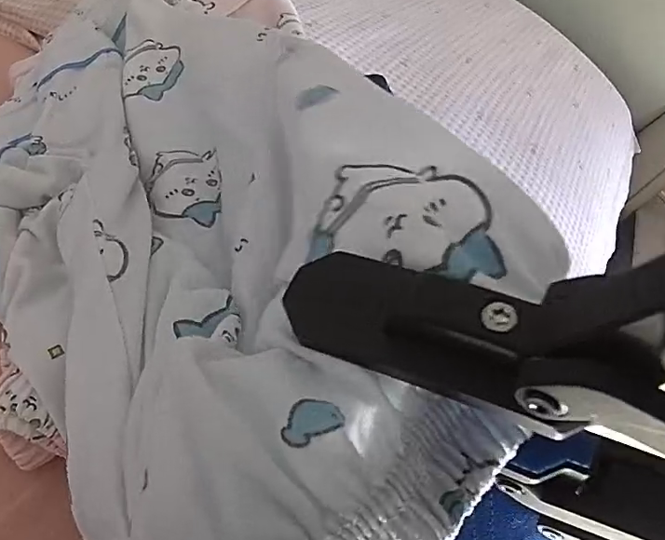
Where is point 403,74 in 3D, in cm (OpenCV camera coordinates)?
(4.9, -12.7, 35.5)

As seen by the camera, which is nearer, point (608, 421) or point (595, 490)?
point (608, 421)

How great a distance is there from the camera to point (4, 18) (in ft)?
1.07

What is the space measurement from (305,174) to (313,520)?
69 mm

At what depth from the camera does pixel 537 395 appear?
8.8cm

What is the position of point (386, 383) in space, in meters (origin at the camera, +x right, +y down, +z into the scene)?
(0.010, 0.019, 0.097)

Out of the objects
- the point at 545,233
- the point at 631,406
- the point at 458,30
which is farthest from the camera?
the point at 458,30

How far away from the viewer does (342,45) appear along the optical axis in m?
0.35

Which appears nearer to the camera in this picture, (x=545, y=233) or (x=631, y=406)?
(x=631, y=406)

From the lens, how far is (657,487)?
11.0cm

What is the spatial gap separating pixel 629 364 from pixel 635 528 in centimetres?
5.5

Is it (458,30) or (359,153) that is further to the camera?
(458,30)

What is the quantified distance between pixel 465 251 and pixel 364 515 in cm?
5.1

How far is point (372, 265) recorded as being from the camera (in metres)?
0.10

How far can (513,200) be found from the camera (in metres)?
0.11

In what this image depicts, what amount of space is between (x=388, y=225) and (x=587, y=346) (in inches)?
1.70

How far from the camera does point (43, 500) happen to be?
17.7 centimetres

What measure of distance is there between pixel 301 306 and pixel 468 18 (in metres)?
0.46

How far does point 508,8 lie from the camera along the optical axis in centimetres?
52.4

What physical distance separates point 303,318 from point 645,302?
56 millimetres

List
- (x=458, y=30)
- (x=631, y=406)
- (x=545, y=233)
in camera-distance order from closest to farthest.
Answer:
(x=631, y=406) → (x=545, y=233) → (x=458, y=30)

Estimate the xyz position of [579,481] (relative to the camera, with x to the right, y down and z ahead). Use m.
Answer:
(0.058, 0.044, 0.116)

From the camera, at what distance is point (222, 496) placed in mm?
87
